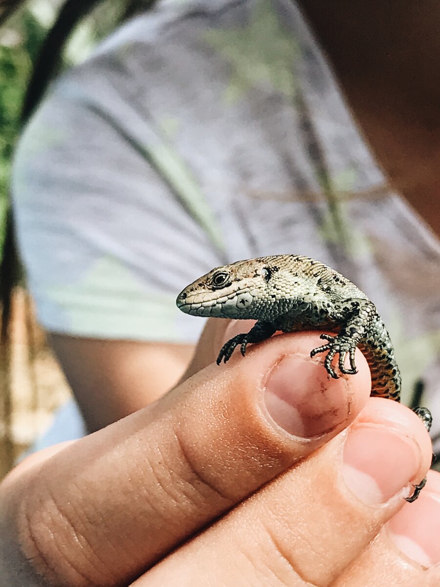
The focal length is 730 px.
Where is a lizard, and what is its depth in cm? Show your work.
Position in the image: (299, 311)
Edge pixels: (209, 272), (429, 411)
Apparent size = √((429 - 209)² + (411 - 272)²) = 260 px
Physical size ≈ 3.3 cm
Depth = focal length · physical size / apparent size = 730 · 3.3 / 260 = 9.3 cm
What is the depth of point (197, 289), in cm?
9.2
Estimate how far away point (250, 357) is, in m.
0.085
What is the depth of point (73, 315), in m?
0.133
